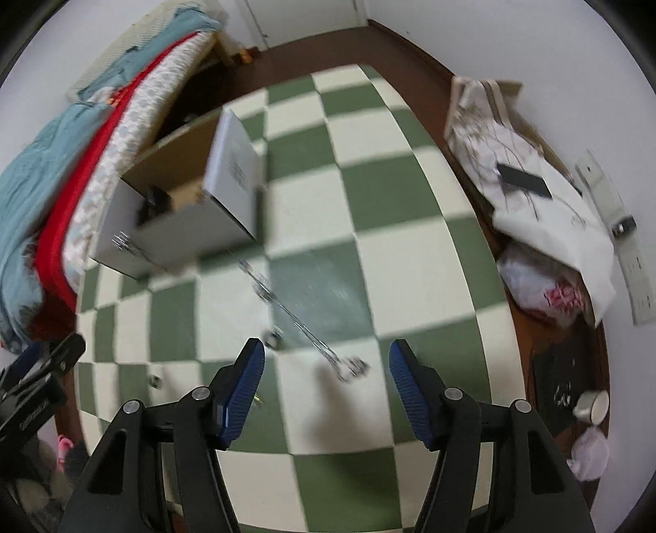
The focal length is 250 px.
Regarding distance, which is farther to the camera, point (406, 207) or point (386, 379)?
point (406, 207)

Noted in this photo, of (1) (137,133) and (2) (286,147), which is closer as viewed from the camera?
(2) (286,147)

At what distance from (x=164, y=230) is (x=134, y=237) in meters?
0.03

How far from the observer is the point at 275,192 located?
234 mm

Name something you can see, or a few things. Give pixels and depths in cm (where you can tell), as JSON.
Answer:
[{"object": "desk", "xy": [410, 263], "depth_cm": 18.4}, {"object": "silver chain", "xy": [295, 320]}]

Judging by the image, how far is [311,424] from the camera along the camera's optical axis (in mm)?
162

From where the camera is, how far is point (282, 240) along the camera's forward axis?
0.21 meters

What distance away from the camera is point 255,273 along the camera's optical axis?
0.21 m

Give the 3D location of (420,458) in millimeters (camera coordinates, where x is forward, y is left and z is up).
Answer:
(137, -67, -127)

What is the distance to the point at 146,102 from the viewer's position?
1.758 ft

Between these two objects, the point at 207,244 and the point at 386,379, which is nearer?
the point at 386,379

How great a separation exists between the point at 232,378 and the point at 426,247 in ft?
0.54

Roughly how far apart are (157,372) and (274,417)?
0.14 metres

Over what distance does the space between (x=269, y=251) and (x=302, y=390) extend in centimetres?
11.7

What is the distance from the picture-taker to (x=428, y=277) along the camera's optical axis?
0.583ft

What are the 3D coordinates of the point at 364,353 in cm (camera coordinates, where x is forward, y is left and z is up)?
(17.1, -2.7, -5.2)

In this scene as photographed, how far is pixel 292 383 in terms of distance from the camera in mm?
175

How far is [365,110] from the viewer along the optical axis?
0.25 m
